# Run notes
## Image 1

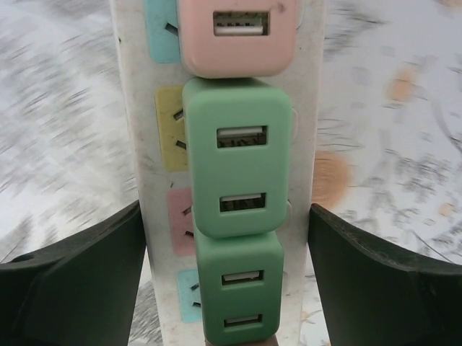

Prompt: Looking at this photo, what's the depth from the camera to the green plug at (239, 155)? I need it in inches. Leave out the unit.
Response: 3.3

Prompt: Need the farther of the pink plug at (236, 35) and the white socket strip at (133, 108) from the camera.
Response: white socket strip

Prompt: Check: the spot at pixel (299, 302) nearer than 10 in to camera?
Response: Yes

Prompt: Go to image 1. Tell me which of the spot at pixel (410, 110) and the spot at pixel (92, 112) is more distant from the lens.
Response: spot at pixel (410, 110)

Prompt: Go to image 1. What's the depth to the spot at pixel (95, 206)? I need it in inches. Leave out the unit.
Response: 5.9

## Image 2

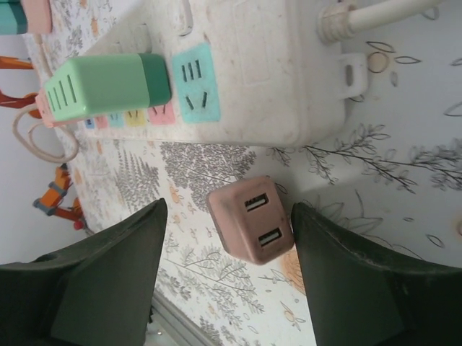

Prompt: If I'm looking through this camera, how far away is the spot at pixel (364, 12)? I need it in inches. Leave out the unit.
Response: 3.3

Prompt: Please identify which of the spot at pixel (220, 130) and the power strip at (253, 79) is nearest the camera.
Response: power strip at (253, 79)

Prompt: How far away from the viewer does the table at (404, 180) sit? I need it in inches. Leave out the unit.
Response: 4.1

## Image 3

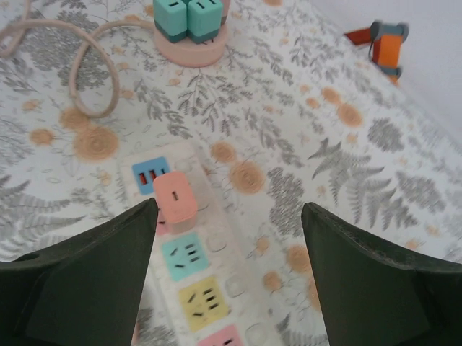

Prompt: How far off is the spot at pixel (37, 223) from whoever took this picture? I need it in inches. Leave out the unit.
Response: 10.5

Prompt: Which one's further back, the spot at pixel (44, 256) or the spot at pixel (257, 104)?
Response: spot at pixel (257, 104)

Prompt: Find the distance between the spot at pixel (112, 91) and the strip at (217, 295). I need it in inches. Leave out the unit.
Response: 10.6

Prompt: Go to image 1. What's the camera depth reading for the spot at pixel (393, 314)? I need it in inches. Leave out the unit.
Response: 2.7

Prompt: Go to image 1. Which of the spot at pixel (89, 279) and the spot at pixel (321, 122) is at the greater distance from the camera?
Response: spot at pixel (321, 122)

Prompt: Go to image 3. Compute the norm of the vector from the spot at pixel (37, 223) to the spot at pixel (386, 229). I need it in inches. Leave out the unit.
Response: 14.9

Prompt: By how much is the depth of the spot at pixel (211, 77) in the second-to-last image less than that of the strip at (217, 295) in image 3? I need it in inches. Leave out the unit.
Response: 4.6

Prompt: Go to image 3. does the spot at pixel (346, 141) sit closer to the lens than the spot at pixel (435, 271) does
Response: No

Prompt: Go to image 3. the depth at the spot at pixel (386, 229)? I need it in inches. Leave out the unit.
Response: 13.4

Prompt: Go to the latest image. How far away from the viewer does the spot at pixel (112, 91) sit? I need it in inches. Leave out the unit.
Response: 13.8

